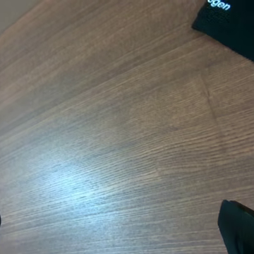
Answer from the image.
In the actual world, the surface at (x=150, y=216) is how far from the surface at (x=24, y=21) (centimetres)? 42.5 centimeters.
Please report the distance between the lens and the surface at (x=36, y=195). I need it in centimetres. 33.3 centimeters.
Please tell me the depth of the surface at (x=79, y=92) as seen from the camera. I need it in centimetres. 33.6 centimeters.
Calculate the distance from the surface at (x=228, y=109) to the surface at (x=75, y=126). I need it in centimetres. 19.9 centimeters.
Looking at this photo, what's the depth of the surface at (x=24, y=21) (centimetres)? 43.8 centimeters.
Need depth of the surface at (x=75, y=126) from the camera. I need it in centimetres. 32.7 centimeters.
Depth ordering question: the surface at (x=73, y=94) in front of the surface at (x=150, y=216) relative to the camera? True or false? False.
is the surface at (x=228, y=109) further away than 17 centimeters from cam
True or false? True.
